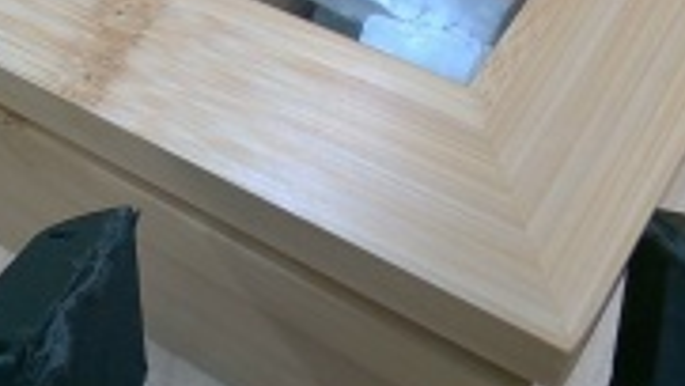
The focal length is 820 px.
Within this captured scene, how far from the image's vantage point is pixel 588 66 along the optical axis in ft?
0.34

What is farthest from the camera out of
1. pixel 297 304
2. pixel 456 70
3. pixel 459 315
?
pixel 456 70

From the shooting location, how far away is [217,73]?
0.344 ft

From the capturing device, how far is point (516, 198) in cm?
9.4

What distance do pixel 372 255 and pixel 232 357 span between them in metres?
0.07

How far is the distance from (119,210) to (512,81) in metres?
0.05

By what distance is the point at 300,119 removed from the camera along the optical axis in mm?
101

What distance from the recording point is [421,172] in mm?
96

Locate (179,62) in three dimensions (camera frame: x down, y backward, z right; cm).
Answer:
(-1.6, -10.6, -2.1)

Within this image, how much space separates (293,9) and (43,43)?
63 millimetres

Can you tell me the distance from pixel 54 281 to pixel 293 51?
1.68 inches

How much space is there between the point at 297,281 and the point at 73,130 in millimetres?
36

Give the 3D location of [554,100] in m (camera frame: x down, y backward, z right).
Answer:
(-0.011, -0.102, 0.026)

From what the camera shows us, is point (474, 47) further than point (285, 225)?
Yes

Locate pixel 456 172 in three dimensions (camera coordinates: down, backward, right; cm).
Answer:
(-0.2, -9.6, 1.3)

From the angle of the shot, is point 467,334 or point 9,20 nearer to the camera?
point 467,334

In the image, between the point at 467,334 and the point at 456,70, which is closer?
the point at 467,334

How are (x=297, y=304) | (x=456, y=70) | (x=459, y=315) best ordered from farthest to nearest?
(x=456, y=70) → (x=297, y=304) → (x=459, y=315)

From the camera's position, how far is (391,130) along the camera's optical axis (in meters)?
0.10

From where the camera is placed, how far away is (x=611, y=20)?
0.11 m

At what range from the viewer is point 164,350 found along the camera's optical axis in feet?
0.58

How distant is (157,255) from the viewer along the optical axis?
0.12 m
